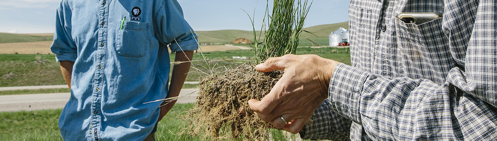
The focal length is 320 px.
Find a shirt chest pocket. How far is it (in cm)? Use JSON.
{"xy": [132, 39], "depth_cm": 123.5}
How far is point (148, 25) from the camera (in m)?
1.272
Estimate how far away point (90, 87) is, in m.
1.234
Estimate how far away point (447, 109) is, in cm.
66.8
